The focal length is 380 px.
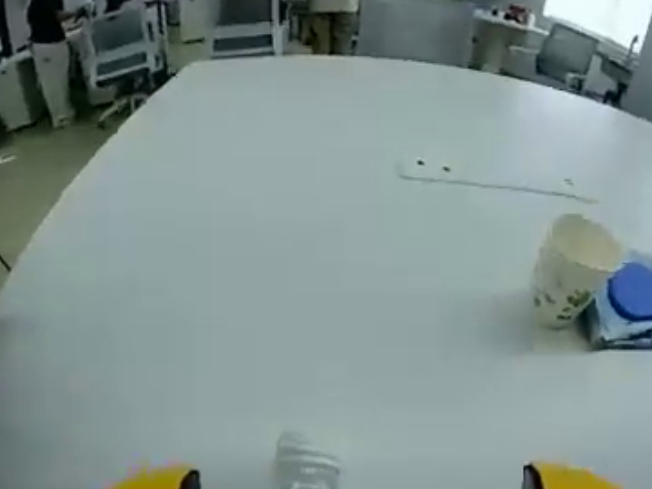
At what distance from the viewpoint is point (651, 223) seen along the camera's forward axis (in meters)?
0.42

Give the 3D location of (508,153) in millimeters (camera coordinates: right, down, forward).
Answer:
(269, -147, 520)

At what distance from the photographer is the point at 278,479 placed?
0.542 ft

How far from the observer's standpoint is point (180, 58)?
11.875 feet

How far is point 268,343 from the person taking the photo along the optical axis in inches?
10.61

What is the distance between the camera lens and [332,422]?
223 millimetres

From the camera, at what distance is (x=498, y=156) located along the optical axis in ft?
1.66

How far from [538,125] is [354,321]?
1.949 ft

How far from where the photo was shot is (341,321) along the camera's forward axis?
11.21 inches

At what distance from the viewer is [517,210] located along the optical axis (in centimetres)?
40.5

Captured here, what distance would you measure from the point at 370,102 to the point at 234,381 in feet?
1.75

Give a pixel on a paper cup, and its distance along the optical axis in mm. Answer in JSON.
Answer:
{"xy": [571, 270], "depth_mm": 234}

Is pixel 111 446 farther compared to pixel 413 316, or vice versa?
pixel 413 316

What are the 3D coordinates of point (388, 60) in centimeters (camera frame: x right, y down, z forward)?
(14.6, -47.2, 88.4)

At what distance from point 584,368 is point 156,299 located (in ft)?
1.19

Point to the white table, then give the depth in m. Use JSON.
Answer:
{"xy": [314, 236], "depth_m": 0.359}

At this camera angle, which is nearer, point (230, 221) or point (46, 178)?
point (230, 221)

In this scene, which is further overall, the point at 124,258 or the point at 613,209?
the point at 613,209

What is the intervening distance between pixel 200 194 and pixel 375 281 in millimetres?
226
